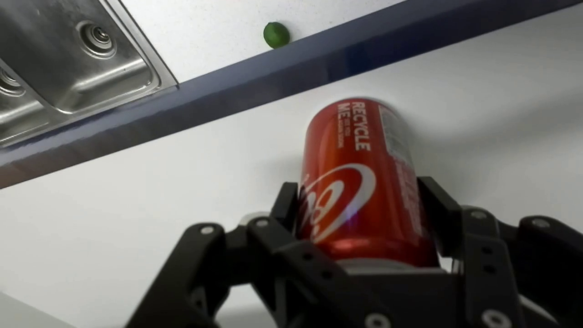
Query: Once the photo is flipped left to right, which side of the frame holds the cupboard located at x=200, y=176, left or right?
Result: right
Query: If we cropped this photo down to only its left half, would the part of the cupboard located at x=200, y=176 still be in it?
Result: yes
